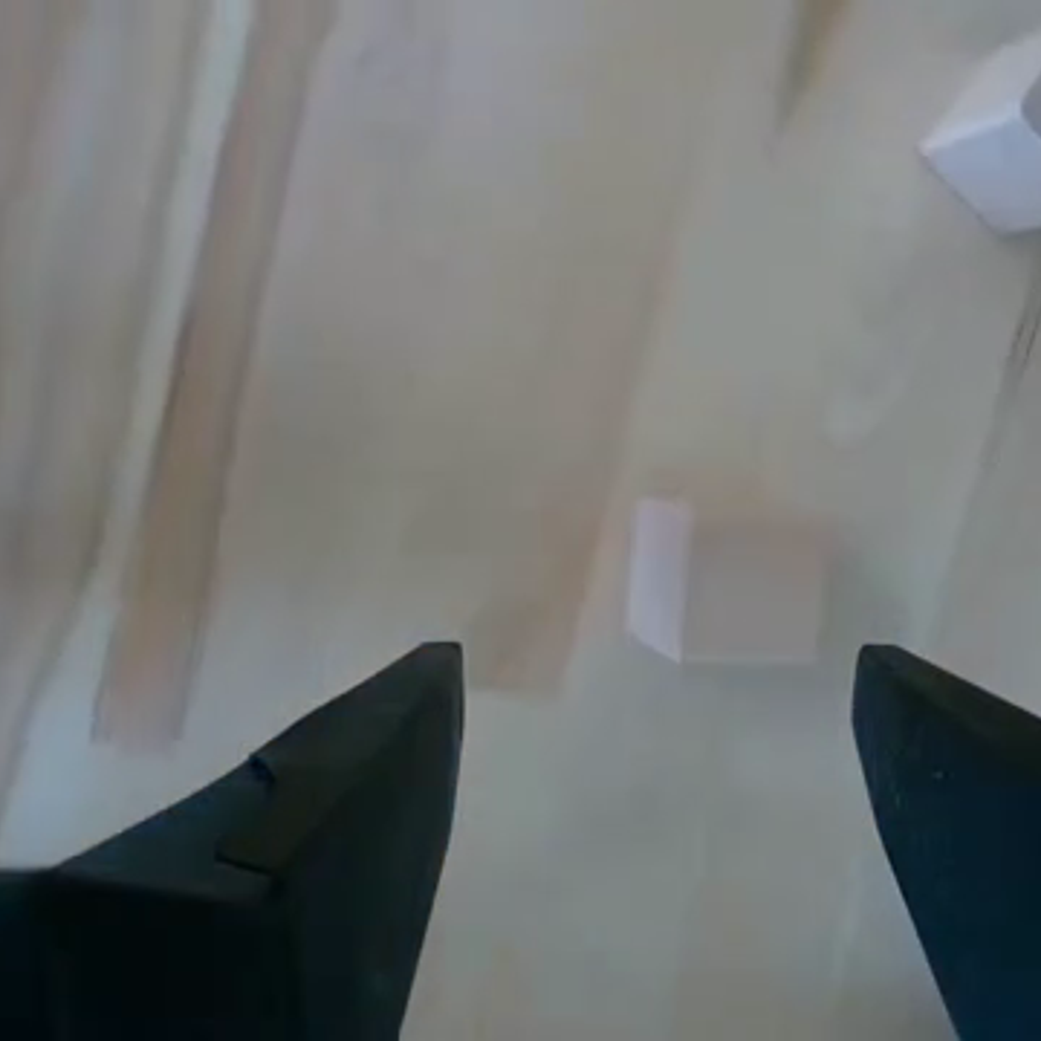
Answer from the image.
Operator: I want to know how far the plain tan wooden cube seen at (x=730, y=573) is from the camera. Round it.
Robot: 21 cm
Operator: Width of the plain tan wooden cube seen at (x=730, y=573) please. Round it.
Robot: 3 cm
